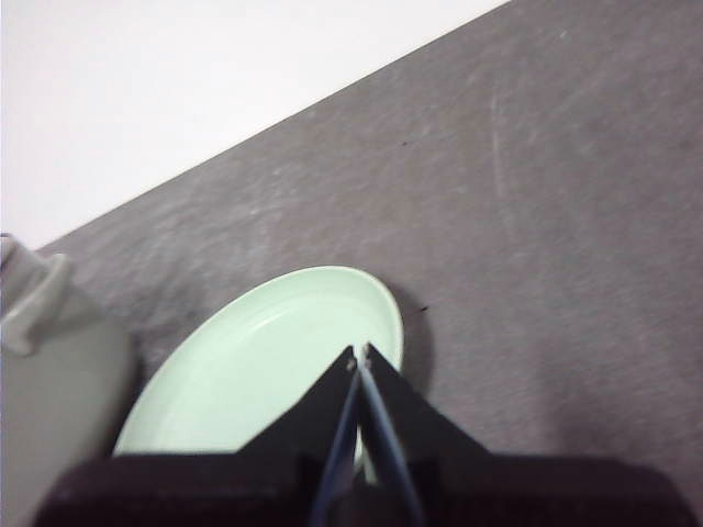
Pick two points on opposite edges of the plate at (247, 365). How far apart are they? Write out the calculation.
Real span ≈ 19.9 cm
Opposite edges: (121, 431), (391, 296)
Span in the image = √((391 - 121)² + (431 - 296)²) = 302 px
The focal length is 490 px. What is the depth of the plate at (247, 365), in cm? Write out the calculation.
Depth = focal length × real span / span in the image = 490 × 19.9 / 302 = 32.3 cm
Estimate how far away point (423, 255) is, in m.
0.355
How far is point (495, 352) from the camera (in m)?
0.264
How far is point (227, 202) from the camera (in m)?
0.631
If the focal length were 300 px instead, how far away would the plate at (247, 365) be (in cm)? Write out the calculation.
Depth = focal length × real span / span in the image = 300 × 19.9 / 302 = 19.8 cm
